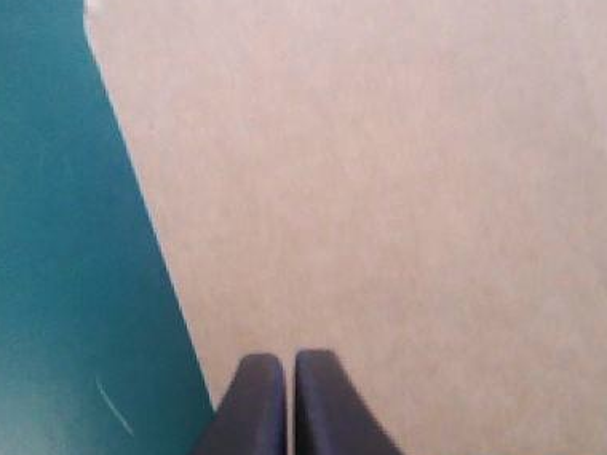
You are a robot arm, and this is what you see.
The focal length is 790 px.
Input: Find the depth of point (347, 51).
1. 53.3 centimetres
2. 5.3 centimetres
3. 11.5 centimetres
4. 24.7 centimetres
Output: 4.
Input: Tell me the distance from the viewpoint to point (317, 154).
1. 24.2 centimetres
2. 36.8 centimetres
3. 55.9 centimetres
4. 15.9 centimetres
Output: 1.
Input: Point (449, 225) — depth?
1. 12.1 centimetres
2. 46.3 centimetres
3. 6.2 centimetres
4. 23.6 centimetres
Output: 4.
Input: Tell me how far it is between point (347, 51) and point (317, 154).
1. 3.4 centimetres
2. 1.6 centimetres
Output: 1.
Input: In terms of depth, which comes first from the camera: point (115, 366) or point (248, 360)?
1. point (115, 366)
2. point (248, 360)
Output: 2.
